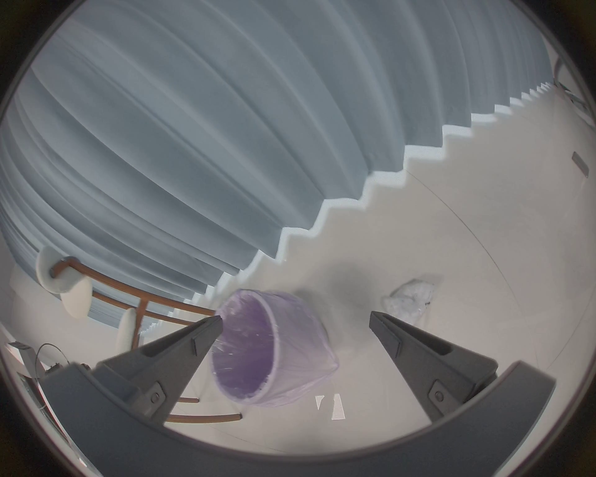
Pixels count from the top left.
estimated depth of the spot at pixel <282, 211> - 56.6 centimetres
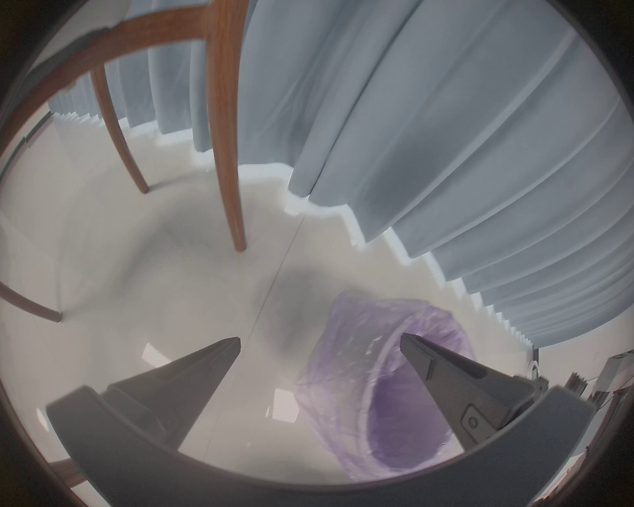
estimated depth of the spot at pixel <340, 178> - 38.1 centimetres
